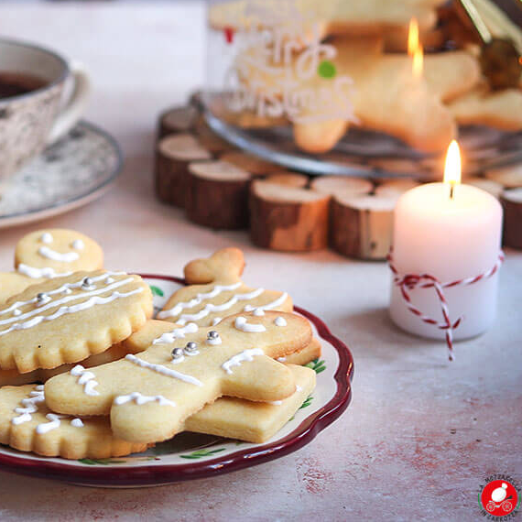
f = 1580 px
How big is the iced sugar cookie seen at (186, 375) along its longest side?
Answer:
10.2 cm
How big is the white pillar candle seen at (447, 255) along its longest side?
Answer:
8.4 cm
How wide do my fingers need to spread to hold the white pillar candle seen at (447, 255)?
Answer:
4.7 cm
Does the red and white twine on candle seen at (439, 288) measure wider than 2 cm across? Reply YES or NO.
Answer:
YES
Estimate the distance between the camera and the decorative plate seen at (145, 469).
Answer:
57.7 cm
